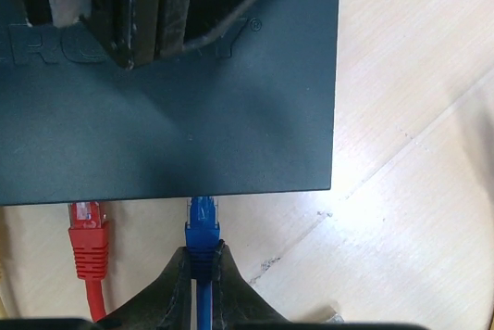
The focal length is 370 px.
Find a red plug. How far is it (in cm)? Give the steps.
Pixel: (89, 231)
Opposite edges: (75, 261), (107, 261)
Apparent size = 107 − 75 = 32 px
Actual size ≈ 1.2 cm
Distance from the camera = focal length × actual size ÷ apparent size = 370 × 1.2 ÷ 32 = 13.9 cm
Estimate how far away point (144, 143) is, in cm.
12.3
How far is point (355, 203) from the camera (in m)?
0.156
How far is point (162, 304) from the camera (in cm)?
8.7
